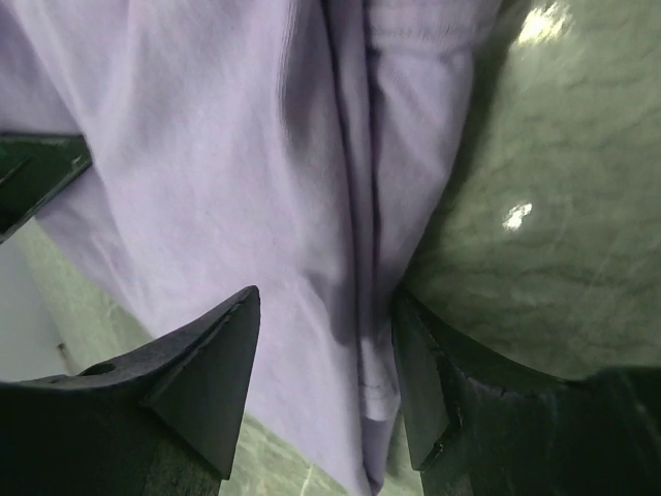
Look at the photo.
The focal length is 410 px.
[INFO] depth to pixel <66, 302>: 0.556 meters
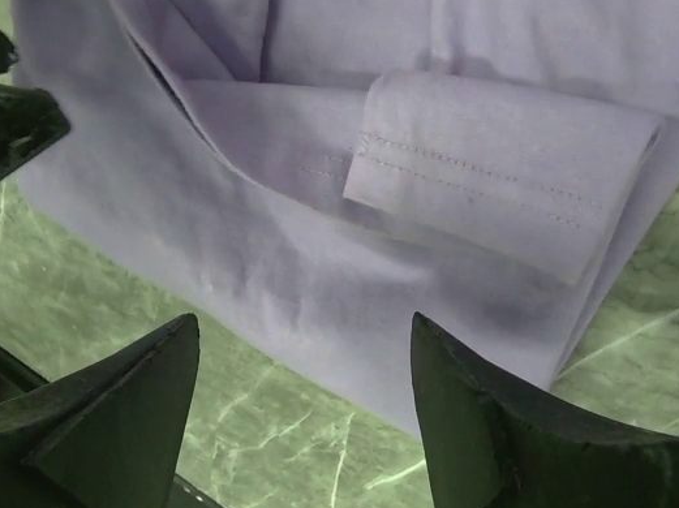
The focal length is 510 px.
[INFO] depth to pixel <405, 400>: 0.193 meters
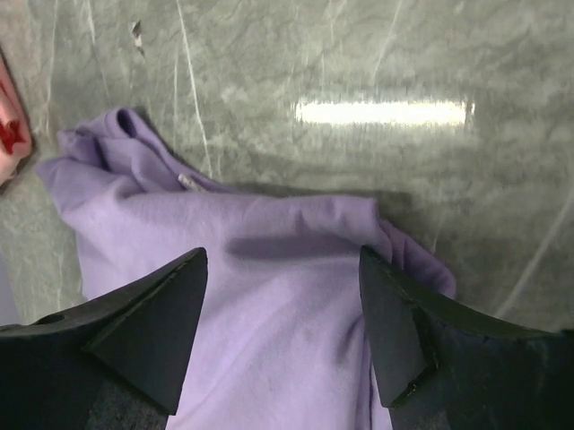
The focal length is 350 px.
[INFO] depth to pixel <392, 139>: 0.139 meters
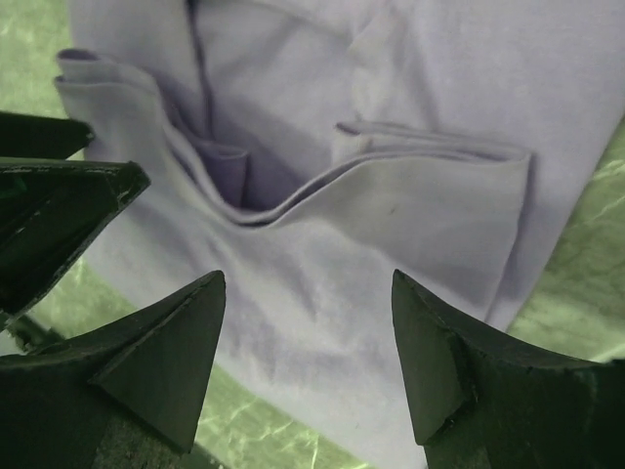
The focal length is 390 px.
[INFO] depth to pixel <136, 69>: 0.189 meters
